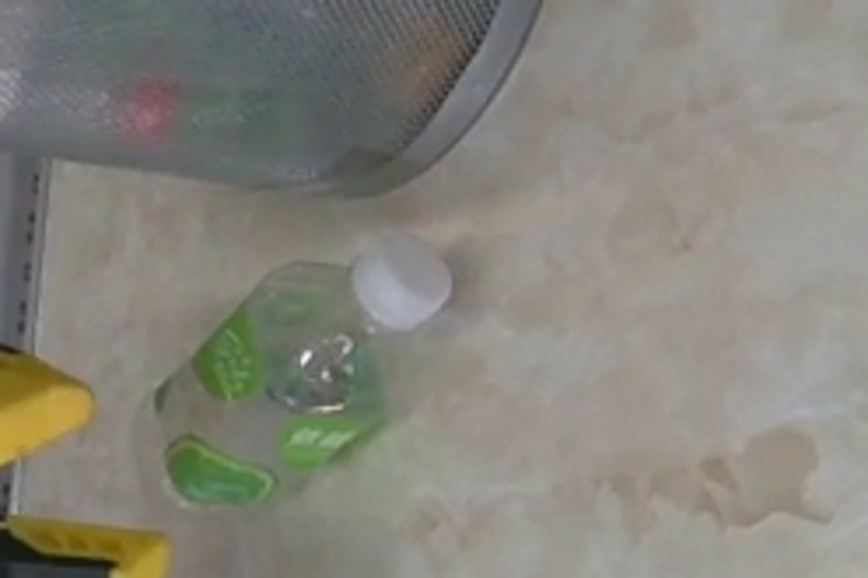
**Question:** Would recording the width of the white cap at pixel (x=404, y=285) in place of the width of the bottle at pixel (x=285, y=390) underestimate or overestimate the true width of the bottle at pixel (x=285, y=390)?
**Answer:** underestimate

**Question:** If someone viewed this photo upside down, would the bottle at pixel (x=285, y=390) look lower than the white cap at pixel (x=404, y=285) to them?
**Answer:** no

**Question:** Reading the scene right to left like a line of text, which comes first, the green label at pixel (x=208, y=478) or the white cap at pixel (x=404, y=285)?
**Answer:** the white cap

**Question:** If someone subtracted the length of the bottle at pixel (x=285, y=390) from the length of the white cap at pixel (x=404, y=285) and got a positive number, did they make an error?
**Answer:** yes

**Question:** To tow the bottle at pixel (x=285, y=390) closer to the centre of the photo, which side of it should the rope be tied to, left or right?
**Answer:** right

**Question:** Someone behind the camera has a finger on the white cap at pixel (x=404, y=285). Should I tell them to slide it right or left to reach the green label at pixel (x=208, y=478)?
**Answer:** left

